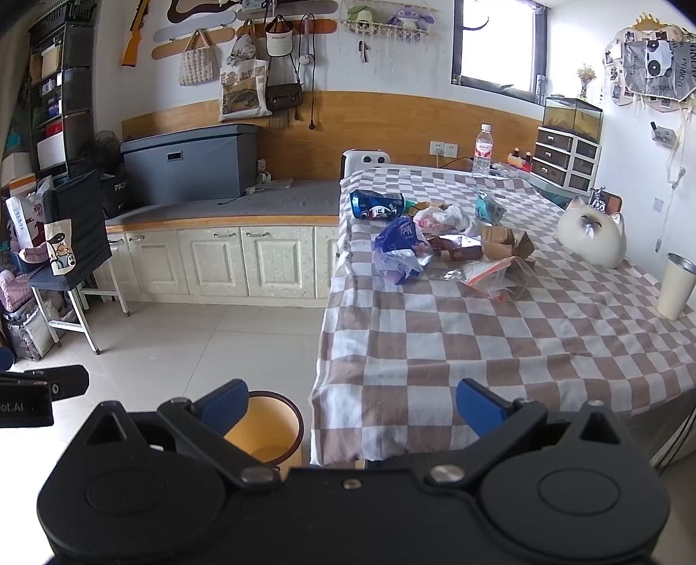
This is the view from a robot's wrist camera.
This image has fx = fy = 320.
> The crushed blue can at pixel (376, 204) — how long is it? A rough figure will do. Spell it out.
ten centimetres
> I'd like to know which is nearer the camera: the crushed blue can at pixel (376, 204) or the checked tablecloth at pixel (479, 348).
the checked tablecloth
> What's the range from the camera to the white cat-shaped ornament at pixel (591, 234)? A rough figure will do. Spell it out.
fifty-two centimetres
